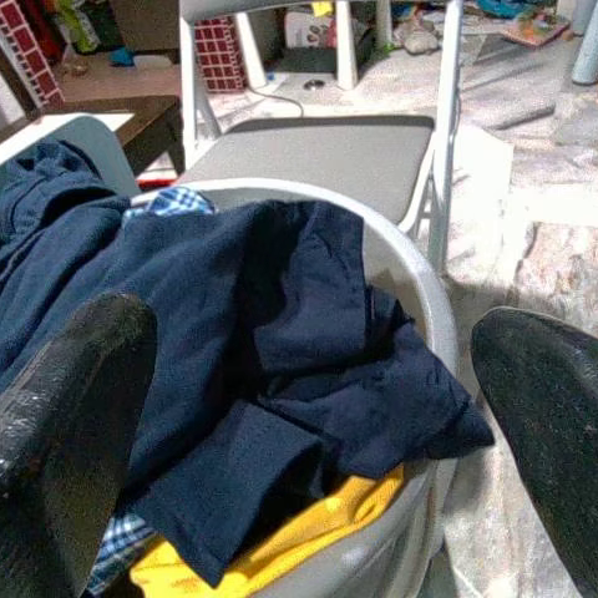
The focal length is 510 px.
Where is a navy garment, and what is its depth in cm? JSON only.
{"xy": [297, 376], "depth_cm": 19.6}
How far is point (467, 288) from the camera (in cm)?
104.5
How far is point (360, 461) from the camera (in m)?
0.180
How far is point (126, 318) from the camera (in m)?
0.090
